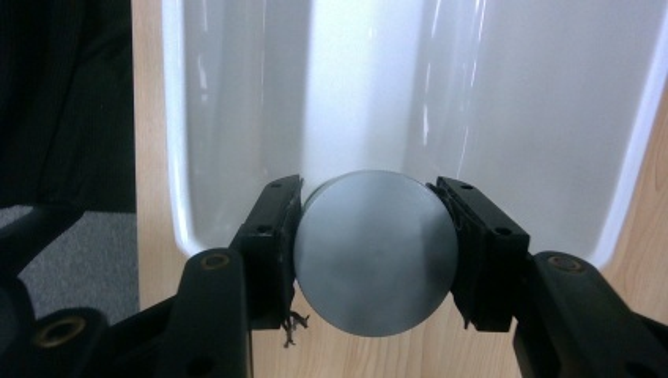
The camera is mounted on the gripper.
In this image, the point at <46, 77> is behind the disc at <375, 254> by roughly 17.4 centimetres.
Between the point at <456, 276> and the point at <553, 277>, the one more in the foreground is the point at <553, 277>.
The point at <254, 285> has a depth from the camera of 7.6 centimetres.
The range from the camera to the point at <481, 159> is 26.3 centimetres.
